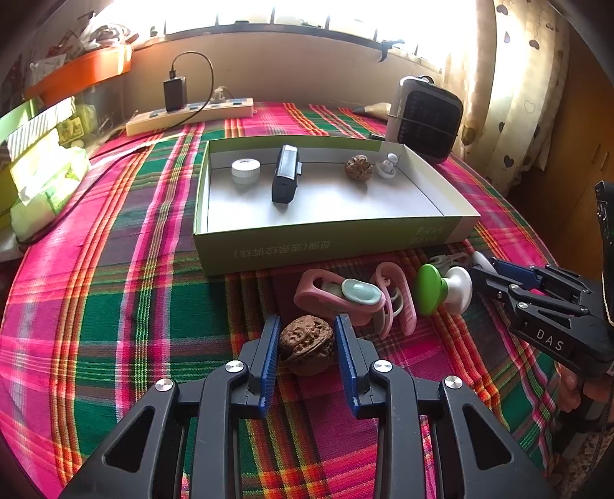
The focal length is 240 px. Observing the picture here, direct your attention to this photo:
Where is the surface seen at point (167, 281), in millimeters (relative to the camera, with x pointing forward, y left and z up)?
(136, 91, -14)

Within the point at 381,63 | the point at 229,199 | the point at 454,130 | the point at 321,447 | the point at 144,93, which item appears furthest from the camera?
the point at 381,63

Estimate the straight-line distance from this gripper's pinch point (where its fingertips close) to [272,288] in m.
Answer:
0.03

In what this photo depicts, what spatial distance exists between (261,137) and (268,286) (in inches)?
6.27

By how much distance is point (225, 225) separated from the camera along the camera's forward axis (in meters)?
0.17

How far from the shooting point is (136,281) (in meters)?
0.13

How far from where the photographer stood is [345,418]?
0.324 feet

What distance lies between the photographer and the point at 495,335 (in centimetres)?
13.8

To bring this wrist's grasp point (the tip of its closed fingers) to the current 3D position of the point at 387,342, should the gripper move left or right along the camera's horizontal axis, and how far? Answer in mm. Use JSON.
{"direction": "right", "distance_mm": 48}

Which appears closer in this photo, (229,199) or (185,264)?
(185,264)

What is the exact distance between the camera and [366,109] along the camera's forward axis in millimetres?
467

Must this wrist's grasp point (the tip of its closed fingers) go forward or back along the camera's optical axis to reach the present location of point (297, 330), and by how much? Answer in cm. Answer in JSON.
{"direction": "back", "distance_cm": 2.4}

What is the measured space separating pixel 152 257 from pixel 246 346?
0.11m

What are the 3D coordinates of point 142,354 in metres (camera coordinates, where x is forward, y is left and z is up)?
(0.103, 0.093, -0.053)

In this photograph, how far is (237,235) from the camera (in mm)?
121

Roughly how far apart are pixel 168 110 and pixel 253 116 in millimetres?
169

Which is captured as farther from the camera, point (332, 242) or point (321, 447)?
point (332, 242)

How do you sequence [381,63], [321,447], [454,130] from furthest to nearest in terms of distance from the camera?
[381,63] → [454,130] → [321,447]

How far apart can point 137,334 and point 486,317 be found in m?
0.25

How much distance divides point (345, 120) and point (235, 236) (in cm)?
43.0

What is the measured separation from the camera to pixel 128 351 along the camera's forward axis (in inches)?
3.98

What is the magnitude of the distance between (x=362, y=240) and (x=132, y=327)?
0.518ft

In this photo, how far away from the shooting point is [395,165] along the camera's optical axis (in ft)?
0.94

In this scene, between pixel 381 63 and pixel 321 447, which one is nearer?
pixel 321 447

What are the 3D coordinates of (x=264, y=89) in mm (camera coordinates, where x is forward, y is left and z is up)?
(477, 107, 433)

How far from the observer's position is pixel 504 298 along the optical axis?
121 mm

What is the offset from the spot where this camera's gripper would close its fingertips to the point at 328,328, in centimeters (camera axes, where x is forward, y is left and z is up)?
(-2.2, -1.0, 0.3)
